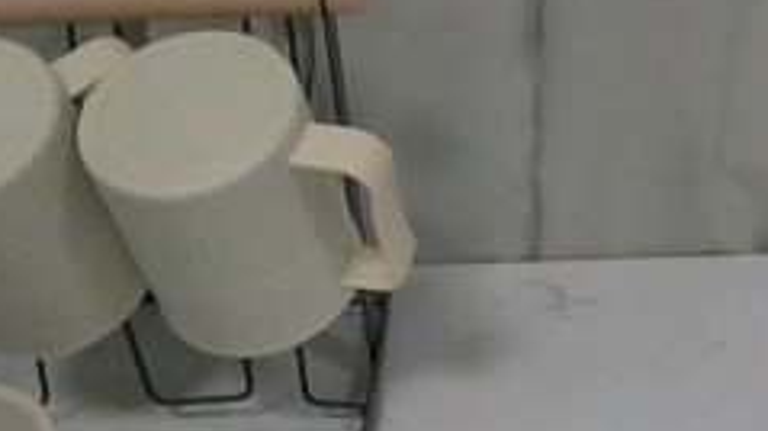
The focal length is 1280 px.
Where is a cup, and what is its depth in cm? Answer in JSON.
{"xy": [207, 155], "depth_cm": 41.0}
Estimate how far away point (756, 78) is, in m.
0.57
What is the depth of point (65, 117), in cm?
42.0
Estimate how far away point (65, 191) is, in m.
0.42
